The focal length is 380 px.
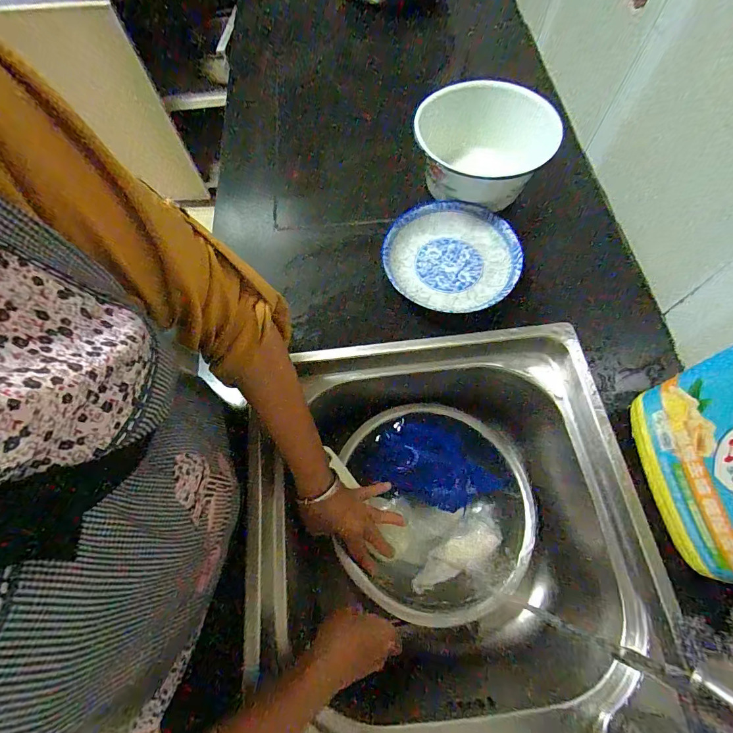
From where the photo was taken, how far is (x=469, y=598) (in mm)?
447

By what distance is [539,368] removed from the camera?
0.462 meters

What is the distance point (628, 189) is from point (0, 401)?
841mm

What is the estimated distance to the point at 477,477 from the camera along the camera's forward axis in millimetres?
512

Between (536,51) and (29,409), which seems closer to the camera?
(29,409)

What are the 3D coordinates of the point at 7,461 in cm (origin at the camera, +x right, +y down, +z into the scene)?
(-11.4, 3.0, 12.0)

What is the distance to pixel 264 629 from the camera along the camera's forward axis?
13.53 inches

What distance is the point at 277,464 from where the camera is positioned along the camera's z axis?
1.267 ft

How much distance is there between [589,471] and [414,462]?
8.19 inches

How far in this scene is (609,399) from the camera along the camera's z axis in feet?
1.457

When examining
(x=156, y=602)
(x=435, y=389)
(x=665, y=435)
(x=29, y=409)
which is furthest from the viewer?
(x=435, y=389)

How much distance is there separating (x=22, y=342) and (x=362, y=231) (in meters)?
0.451

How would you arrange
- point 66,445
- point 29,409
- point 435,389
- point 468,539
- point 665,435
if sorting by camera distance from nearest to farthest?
point 29,409 → point 66,445 → point 665,435 → point 468,539 → point 435,389

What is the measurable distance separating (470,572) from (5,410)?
48.2 cm

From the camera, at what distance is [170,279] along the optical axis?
250 mm

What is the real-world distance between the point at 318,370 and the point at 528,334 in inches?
10.32

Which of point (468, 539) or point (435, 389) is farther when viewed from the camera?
point (435, 389)

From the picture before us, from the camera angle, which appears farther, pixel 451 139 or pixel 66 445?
pixel 451 139

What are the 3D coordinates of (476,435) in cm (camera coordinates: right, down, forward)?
(15.5, 9.7, 53.1)

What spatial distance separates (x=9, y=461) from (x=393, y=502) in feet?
1.445

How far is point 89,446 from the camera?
16.8 cm

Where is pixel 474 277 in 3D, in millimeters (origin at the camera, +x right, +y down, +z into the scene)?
(140, -116, 494)

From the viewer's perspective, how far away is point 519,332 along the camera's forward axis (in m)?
0.468
